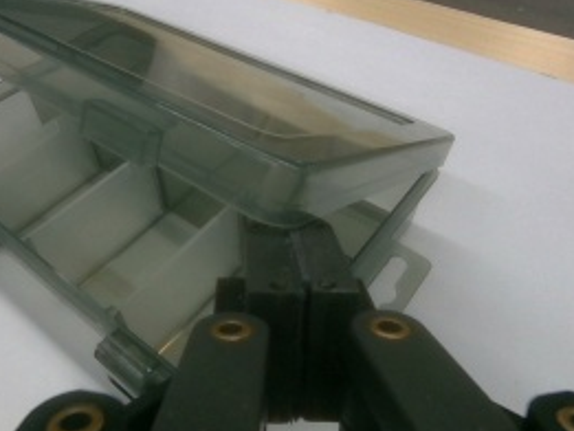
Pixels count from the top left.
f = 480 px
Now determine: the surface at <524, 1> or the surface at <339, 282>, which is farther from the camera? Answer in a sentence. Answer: The surface at <524, 1> is more distant.
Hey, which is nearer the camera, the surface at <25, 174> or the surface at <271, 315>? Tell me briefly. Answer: The surface at <271, 315>, by the look of it.
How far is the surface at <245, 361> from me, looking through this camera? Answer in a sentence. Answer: The camera is 6.3 cm from the surface at <245, 361>.
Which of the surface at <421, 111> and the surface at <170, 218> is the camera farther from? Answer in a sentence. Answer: The surface at <421, 111>, it's more distant.
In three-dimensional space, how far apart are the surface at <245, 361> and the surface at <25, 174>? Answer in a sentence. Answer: The distance is about 18.9 cm.
